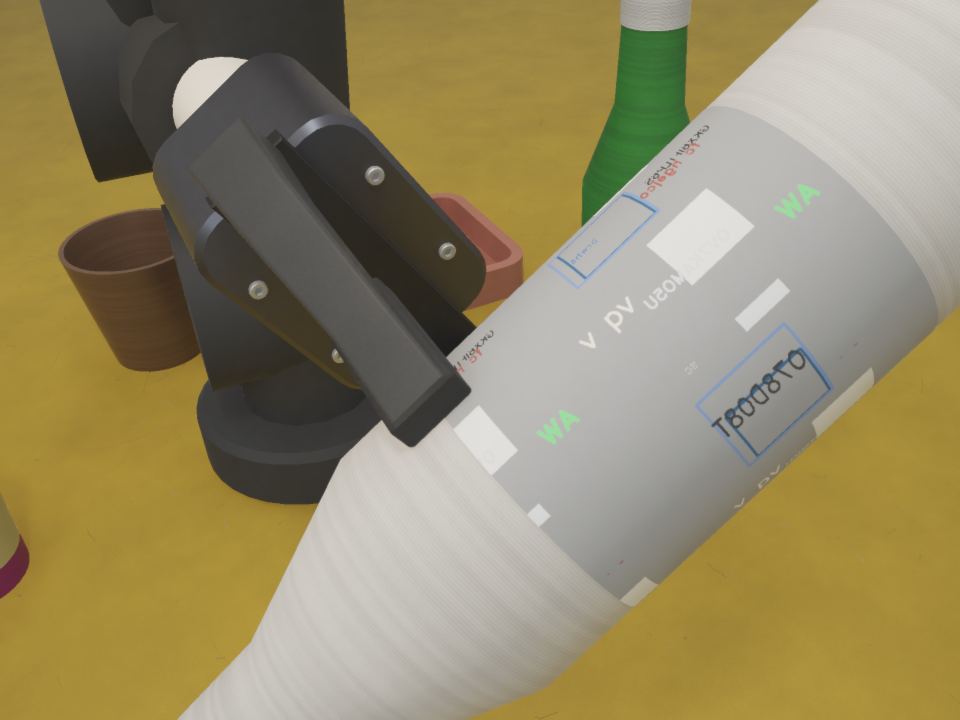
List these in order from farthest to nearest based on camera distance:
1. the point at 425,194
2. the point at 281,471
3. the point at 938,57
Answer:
1. the point at 281,471
2. the point at 425,194
3. the point at 938,57

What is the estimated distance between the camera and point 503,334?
0.543ft

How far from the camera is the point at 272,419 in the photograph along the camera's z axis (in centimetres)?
47.1

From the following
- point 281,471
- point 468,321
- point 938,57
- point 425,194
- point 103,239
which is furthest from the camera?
point 103,239

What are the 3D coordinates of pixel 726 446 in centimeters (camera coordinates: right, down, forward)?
(4.1, 1.4, 15.4)

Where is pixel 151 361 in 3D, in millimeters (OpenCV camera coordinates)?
(-203, 1, 569)

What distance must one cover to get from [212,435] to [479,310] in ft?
0.697

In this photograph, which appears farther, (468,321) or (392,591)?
(468,321)

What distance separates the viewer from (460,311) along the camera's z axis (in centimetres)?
27.1

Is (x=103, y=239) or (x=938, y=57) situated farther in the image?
(x=103, y=239)

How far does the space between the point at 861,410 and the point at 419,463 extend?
418mm

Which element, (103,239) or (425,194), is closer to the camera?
(425,194)

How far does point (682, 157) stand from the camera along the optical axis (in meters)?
0.164

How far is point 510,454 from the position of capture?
15.4 cm

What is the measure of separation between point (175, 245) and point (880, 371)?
0.321m

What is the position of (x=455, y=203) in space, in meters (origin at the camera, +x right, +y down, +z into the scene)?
(-0.019, -0.119, 0.699)

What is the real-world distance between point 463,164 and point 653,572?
2.243ft

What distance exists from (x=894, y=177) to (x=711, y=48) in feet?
3.188

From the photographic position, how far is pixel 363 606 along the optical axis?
0.521 feet

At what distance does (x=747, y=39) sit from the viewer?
3.490 ft

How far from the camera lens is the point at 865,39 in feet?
0.506

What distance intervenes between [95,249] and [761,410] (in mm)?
519

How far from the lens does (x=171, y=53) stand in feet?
1.073
